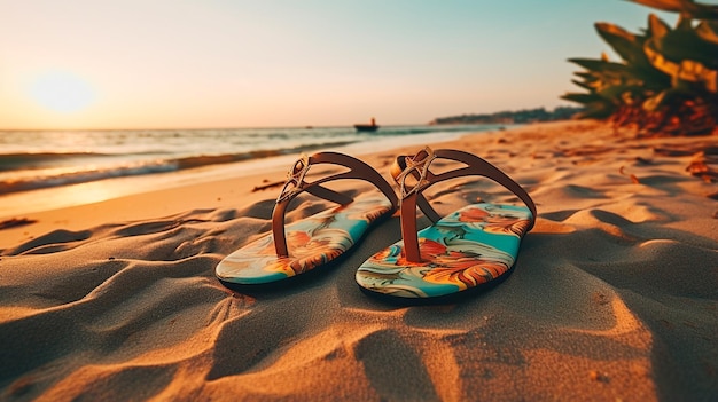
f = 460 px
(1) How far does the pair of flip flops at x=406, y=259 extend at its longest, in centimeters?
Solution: around 32.4 centimeters
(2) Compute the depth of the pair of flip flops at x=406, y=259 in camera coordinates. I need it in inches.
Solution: Estimated at 17.1 inches.
